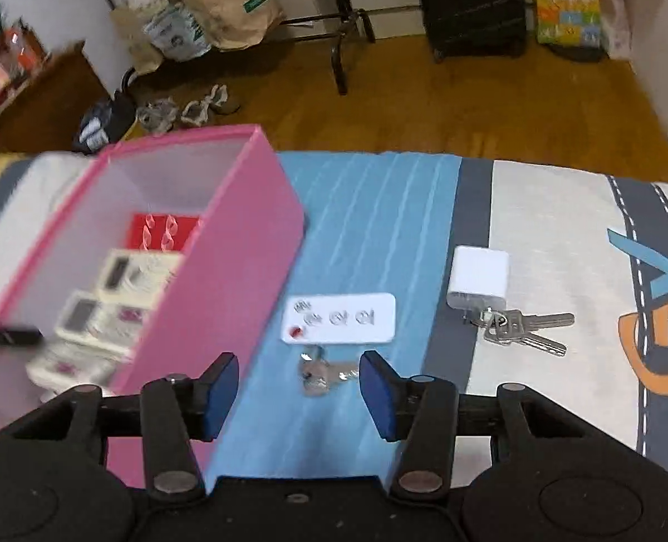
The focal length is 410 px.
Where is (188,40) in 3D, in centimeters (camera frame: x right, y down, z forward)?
(-50.1, -82.6, 124.2)

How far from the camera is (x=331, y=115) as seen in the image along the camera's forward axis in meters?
1.157

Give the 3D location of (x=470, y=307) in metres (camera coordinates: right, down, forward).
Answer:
(0.093, 0.025, 0.269)

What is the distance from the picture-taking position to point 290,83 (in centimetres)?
132.3

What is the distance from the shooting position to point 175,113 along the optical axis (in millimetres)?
1319

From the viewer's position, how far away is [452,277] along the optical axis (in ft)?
0.889

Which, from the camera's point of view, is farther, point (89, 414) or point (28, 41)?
point (28, 41)

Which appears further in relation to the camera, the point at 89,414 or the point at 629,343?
the point at 629,343

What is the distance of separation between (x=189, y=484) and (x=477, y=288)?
0.781 feet

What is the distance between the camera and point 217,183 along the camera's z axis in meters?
0.355

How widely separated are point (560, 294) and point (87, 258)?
1.365 ft

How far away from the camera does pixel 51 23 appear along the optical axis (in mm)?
1037

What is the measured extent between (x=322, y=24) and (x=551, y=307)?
1.522 metres

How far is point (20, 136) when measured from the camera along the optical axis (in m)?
0.819

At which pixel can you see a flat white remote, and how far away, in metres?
(339,318), 0.292 metres

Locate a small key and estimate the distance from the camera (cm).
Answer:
(322, 376), 27.0 cm

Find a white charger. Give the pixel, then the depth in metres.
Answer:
(477, 279), 0.265 metres

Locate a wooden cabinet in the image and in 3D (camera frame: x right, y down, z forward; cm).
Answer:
(24, 106), at (-81.2, -44.7, 80.9)

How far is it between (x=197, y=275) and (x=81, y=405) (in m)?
0.165

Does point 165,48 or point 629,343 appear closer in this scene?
point 629,343

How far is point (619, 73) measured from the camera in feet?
3.328
